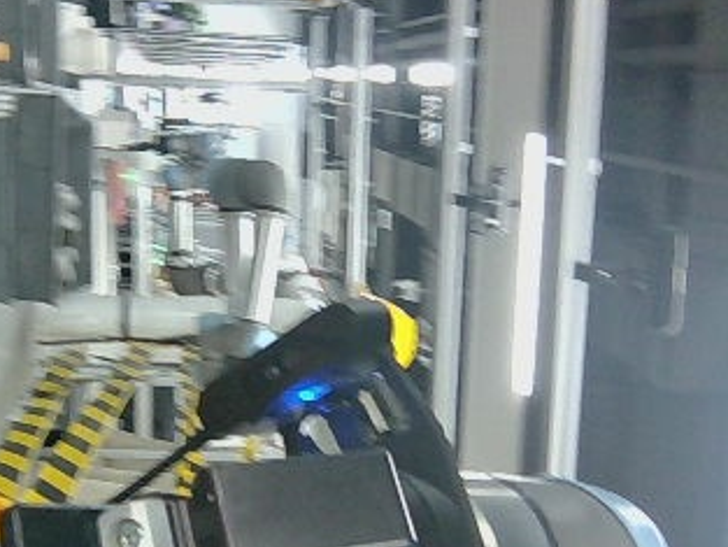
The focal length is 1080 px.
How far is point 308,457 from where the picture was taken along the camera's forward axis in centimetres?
33.9

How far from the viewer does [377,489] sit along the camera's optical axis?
35.1cm

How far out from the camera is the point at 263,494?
324 millimetres

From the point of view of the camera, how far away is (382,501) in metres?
0.35

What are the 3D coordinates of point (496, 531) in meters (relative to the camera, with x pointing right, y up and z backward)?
(0.050, -0.099, -0.417)

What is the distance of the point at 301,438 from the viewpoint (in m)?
0.41

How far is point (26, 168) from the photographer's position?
1927mm

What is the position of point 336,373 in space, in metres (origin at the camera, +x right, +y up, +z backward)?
(-0.011, -0.038, -0.408)

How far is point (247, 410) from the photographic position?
0.41 meters

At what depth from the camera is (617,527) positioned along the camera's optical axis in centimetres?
47.3

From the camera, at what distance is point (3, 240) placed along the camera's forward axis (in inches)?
76.01

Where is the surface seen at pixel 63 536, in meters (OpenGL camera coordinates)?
(-0.088, -0.077, -0.307)
